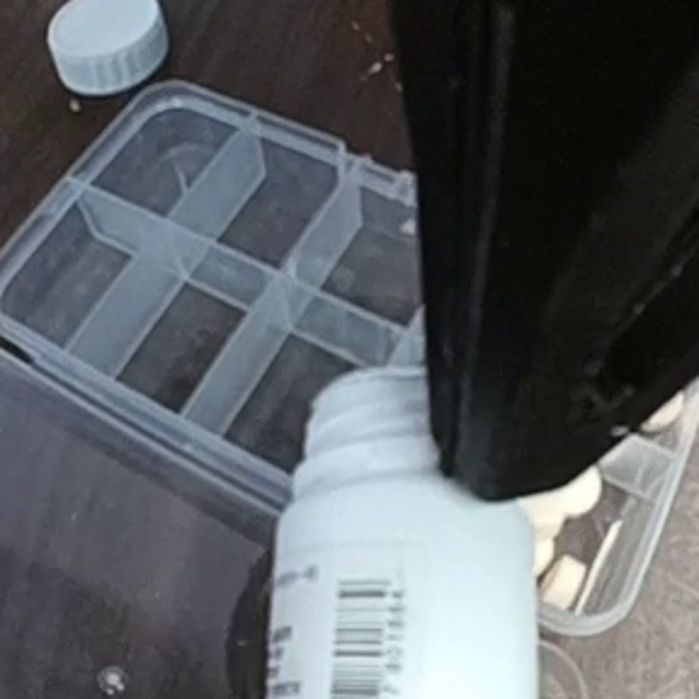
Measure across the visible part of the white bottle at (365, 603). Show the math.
Actual span ≈ 3.0 cm
Opposite edges: (272, 601), (534, 607)
Apparent span = √((534 − 272)² + (607 − 601)²) = 262 px
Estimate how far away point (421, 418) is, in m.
0.096
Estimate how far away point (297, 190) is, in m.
0.168
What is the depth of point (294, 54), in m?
0.197
